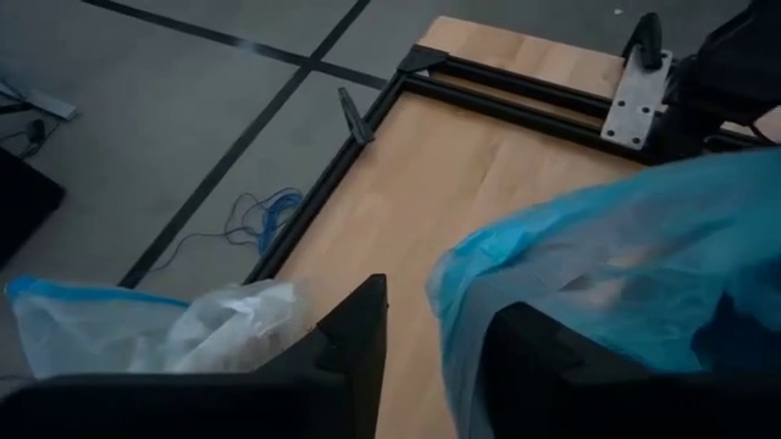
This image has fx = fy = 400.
In the image seen by the wrist camera, must the arm shift upward or downward to aim at the bag at (x=95, y=329)? down
Measure the sideways offset of the bag at (x=95, y=329) from the jaws. (in cm) left by 30.8 centimeters
Along the direction of approach, how far does the bag at (x=95, y=329) lie ahead of the tips in cm? approx. 23.3 centimeters
